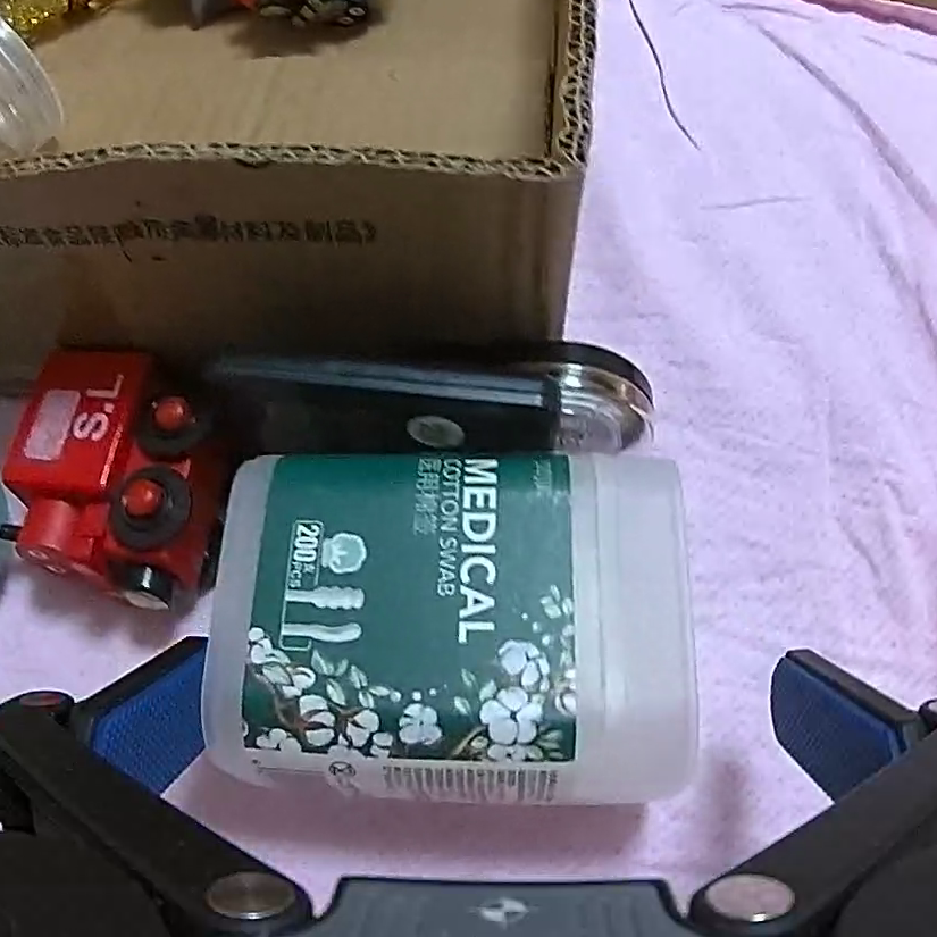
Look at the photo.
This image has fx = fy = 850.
Turning the photo upside down by flipping it top to bottom, on which side would the red toy train appear, right or left?
Left
Which side of the red toy train do I nudge, right or left, so it ends up closer to the middle of the image?
Left
